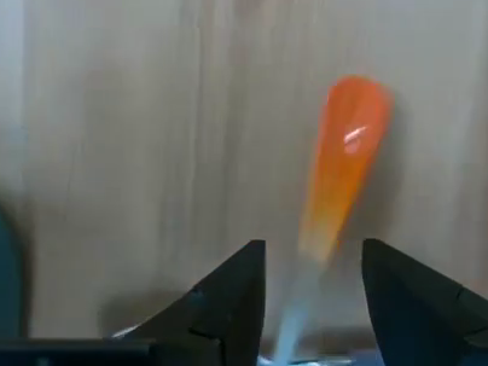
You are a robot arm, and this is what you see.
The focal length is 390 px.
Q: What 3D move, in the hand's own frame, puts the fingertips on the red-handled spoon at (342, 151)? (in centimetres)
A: right 1, up 3, forward 1
